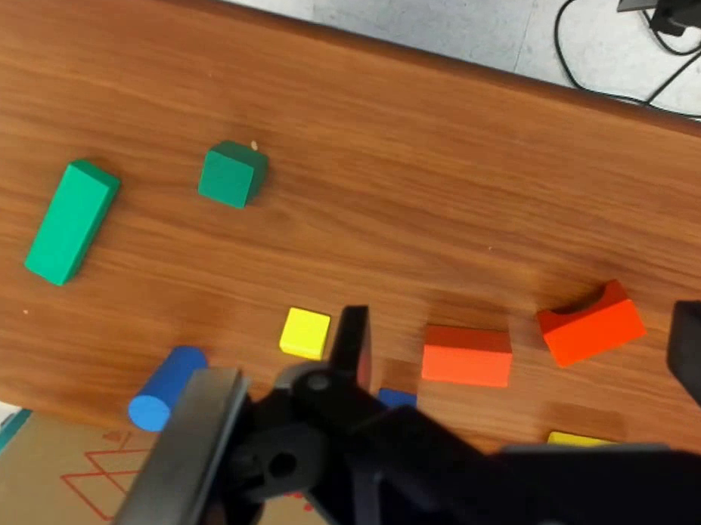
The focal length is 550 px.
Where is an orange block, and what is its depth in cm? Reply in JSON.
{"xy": [591, 330], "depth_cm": 36.5}
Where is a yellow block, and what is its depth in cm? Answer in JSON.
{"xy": [305, 326], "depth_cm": 39.6}
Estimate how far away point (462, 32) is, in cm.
102.0
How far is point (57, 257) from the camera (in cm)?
38.9
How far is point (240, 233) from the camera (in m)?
0.380
